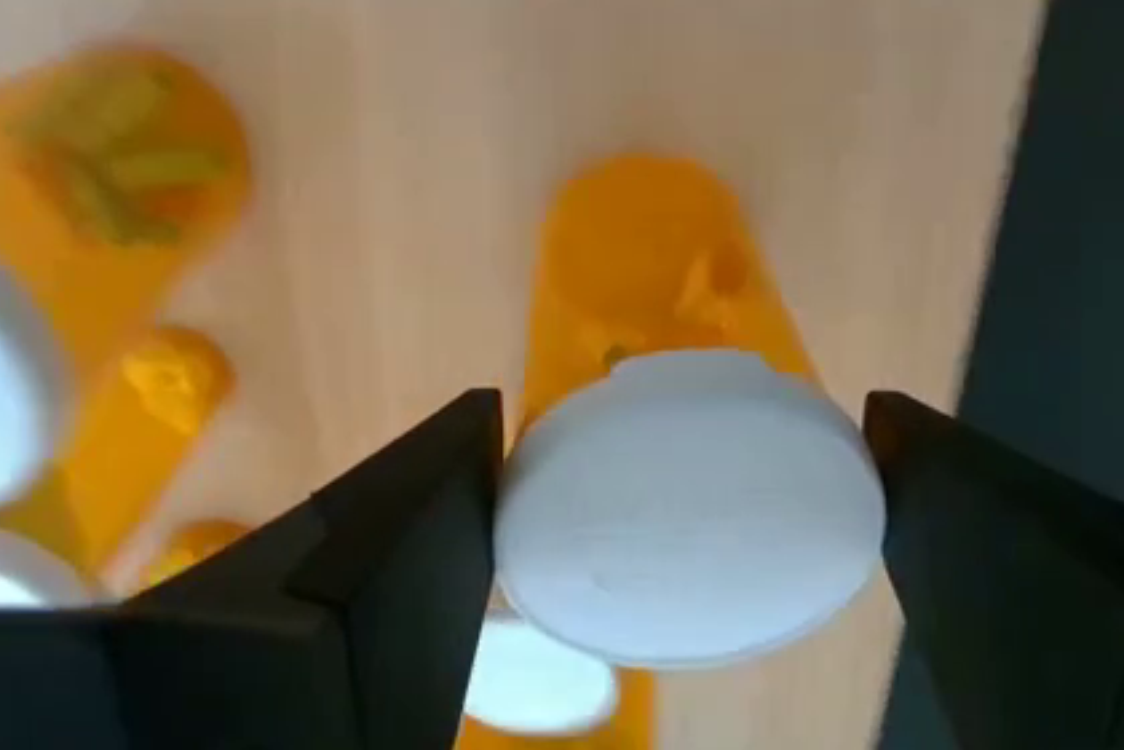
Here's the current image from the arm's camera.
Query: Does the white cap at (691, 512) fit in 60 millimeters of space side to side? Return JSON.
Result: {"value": true}
